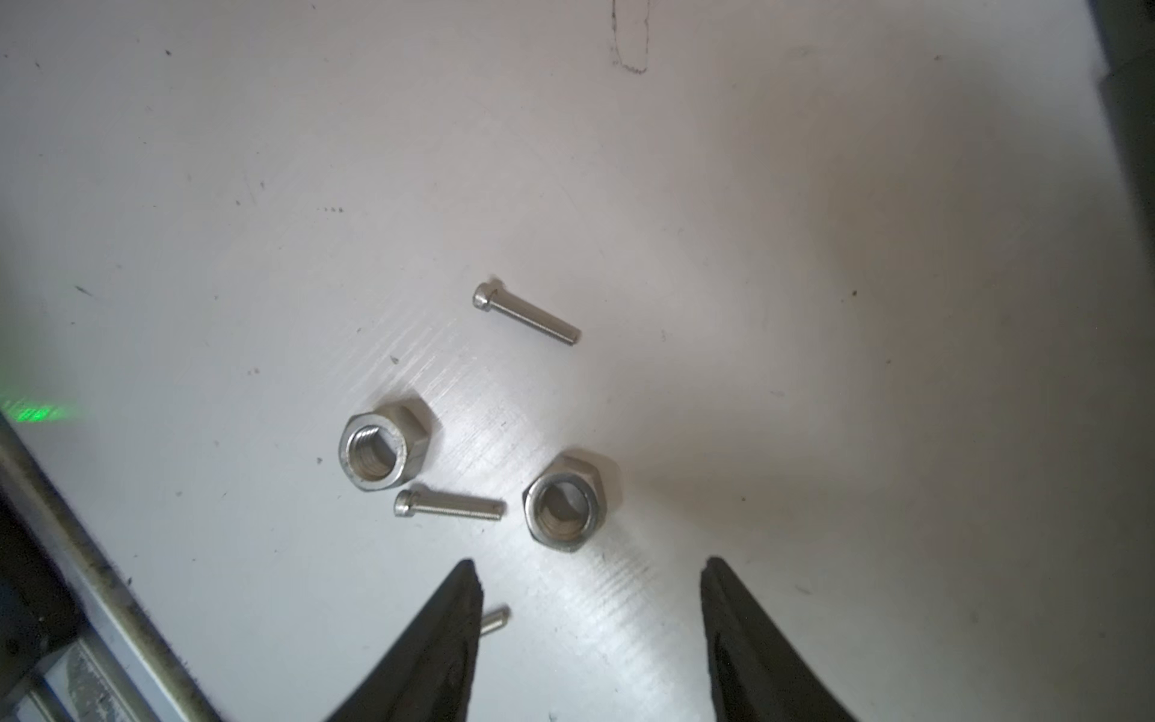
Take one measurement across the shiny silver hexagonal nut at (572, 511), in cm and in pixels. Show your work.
Real span ≈ 2.3 cm
Endpoints: (538, 477), (594, 532)
Apparent span = √((594 − 538)² + (532 − 477)²) = 78 px
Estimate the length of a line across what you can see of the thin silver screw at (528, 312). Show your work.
Real span ≈ 3.6 cm
Endpoints: (475, 291), (579, 332)
Apparent span = √((579 − 475)² + (332 − 291)²) = 112 px
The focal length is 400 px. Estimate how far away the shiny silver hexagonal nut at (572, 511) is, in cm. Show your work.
Depth = focal length × real span ÷ apparent span = 400 × 2.3 ÷ 78 = 11.8 cm
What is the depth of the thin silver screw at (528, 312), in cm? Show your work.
Depth = focal length × real span ÷ apparent span = 400 × 3.6 ÷ 112 = 12.9 cm
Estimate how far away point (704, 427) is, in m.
0.130
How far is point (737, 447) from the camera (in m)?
0.129
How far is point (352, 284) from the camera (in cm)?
14.2
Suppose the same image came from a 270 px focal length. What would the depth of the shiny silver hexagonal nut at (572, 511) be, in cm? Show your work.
Depth = focal length × real span ÷ apparent span = 270 × 2.3 ÷ 78 = 8.0 cm
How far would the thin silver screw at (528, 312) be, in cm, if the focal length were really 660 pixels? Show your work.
Depth = focal length × real span ÷ apparent span = 660 × 3.6 ÷ 112 = 21.2 cm
